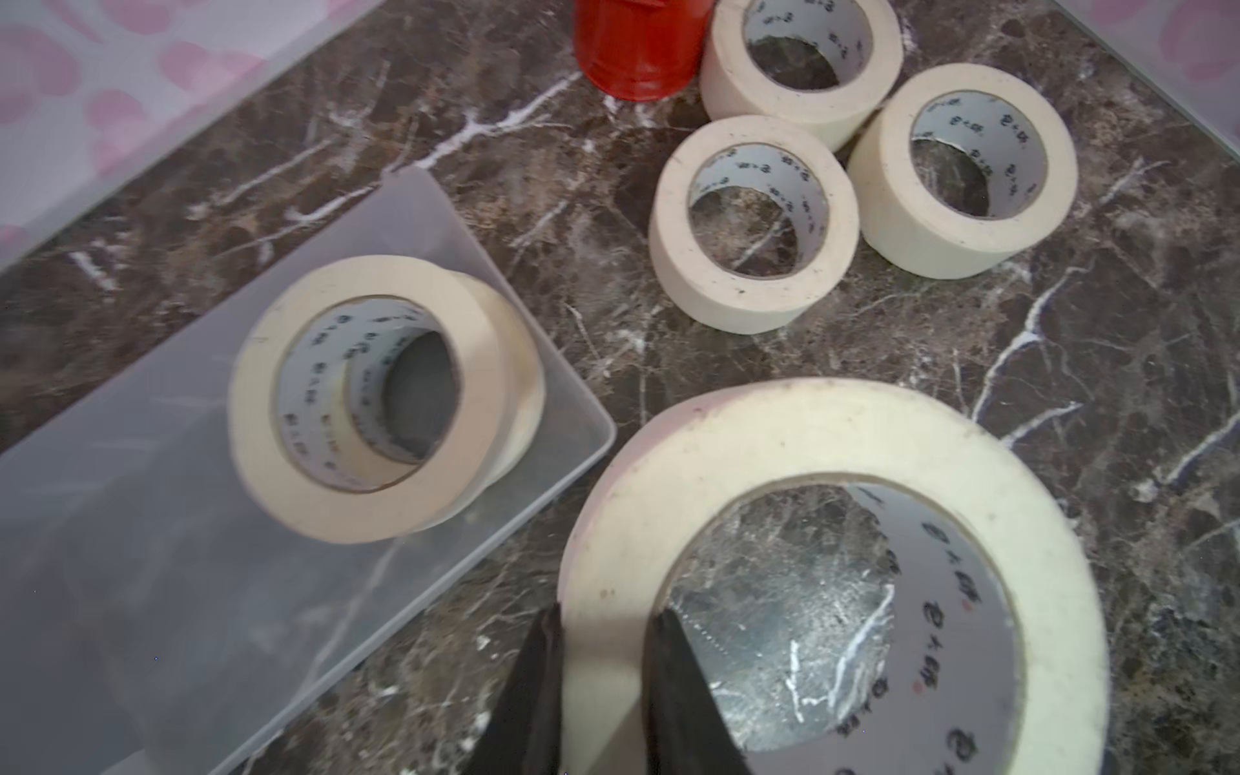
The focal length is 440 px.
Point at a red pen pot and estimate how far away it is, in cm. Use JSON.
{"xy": [635, 39], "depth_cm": 25.6}
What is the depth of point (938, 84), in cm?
25.8
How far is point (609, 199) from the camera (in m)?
0.28
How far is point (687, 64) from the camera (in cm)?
27.9
